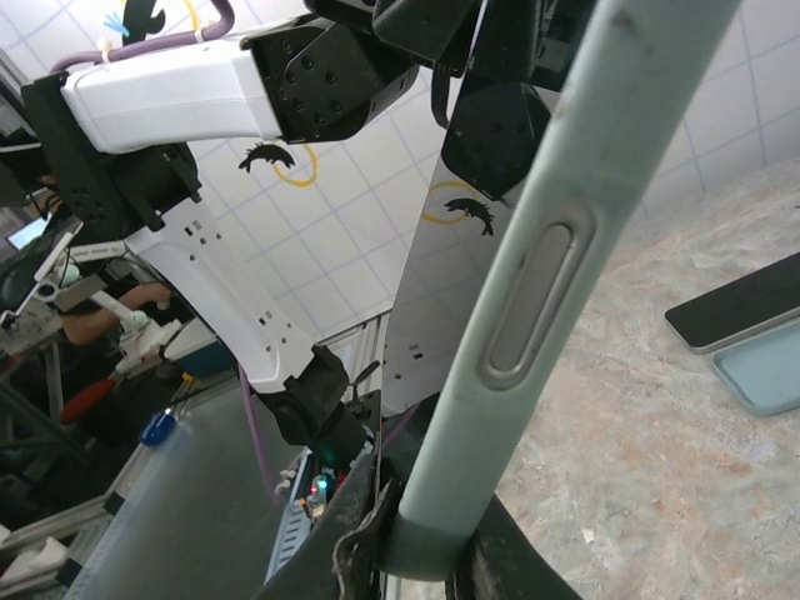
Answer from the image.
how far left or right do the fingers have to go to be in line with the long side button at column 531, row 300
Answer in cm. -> 1 cm right
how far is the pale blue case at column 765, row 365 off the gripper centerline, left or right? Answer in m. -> 0.30 m right
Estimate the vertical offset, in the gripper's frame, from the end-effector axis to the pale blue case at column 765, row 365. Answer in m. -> 0.15 m down
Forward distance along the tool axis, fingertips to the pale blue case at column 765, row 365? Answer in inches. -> 11 in
